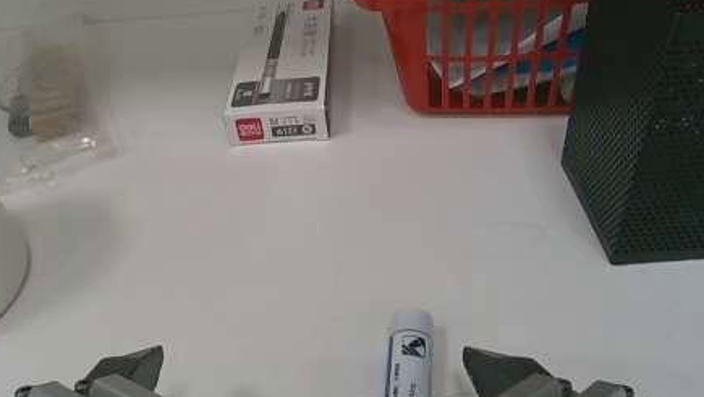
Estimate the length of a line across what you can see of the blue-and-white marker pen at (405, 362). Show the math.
Real span: about 1.6 cm
Edges: (387, 362), (432, 362)
Span in pixels = 432 - 387 = 45 px
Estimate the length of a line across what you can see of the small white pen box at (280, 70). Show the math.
Real span: about 5.8 cm
Edges: (234, 69), (327, 71)
Span in pixels = sqrt((327 - 234)^2 + (71 - 69)^2) = 93 px
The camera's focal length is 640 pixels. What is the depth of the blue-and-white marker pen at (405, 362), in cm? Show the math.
Distance = focal length * real span / span in pixels = 640 * 1.6 / 45 = 22.8 cm
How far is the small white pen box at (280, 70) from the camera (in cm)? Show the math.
Distance = focal length * real span / span in pixels = 640 * 5.8 / 93 = 39.9 cm
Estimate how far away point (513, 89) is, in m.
0.34
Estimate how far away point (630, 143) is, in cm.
23.3
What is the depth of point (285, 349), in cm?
25.5
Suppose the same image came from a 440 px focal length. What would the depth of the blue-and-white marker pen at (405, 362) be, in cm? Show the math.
Distance = focal length * real span / span in pixels = 440 * 1.6 / 45 = 15.6 cm
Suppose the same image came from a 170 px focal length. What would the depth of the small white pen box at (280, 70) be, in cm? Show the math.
Distance = focal length * real span / span in pixels = 170 * 5.8 / 93 = 10.6 cm
